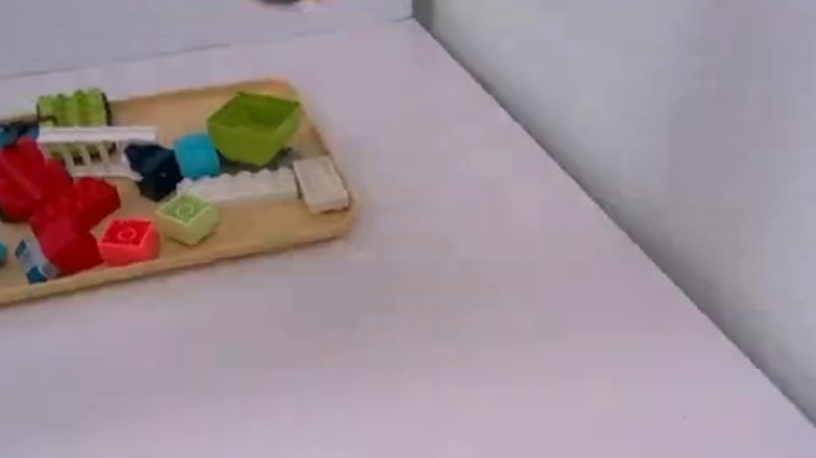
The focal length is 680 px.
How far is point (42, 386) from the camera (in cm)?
41.8
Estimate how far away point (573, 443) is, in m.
0.386
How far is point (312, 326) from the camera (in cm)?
45.4
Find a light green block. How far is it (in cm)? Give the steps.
Location: (187, 218)
Endpoints: (159, 207), (213, 230)
Size in pixels = sqrt((213 - 159)^2 + (230 - 207)^2) = 59 px
True size: about 4.5 cm
Depth = focal length * true size / size in pixels = 680 * 4.5 / 59 = 51.9 cm
